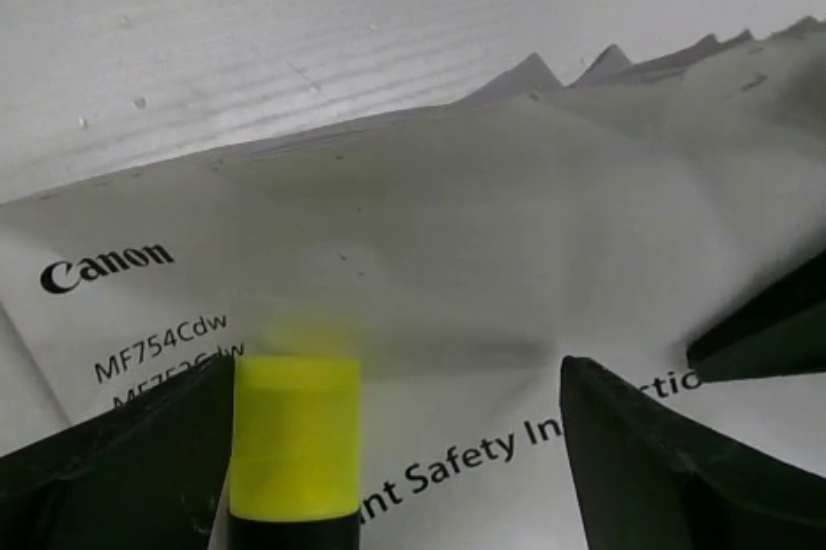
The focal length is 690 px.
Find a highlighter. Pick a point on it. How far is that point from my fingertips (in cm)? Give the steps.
Where the fingertips would meet: at (391, 372), depth ~ 14.9 cm
Highlighter: at (294, 464), depth ~ 14.5 cm
Forward = object depth - fingertip depth = 14.5 - 14.9 = -0.4 cm
Right of the fingertips ~ -2.0 cm
Down from the fingertips ~ 1.9 cm
Total distance = sqrt(forward**2 + right**2 + down**2) = sqrt((-0.4)**2 + (-2.0)**2 + 1.9**2) = 2.8 cm
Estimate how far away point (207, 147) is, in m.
0.169
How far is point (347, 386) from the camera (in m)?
0.154
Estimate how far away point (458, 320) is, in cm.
18.4
